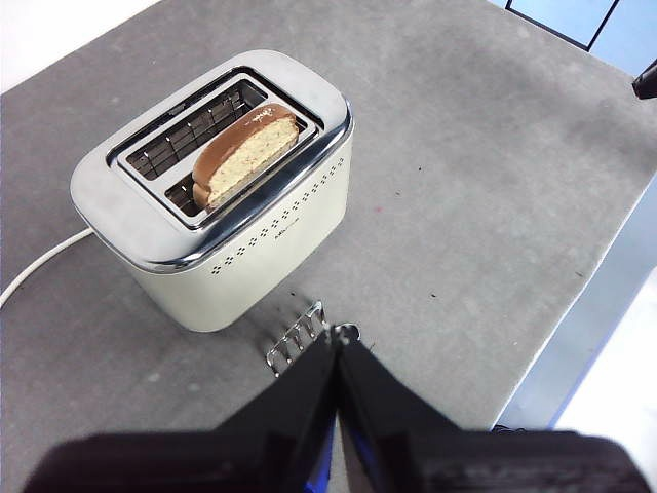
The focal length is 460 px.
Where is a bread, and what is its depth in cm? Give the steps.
Position in the image: (265, 133)
Opposite edges: (193, 189), (291, 113)
Size in pixels = sqrt((291 - 193)^2 + (189 - 113)^2) = 124 px
True size: about 10.8 cm
Distance from the camera = focal length * true size / size in pixels = 460 * 10.8 / 124 = 40.1 cm
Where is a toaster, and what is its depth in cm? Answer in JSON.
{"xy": [203, 262], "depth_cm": 37.8}
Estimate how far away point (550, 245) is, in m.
0.592
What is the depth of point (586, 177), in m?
0.647
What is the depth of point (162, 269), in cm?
36.7
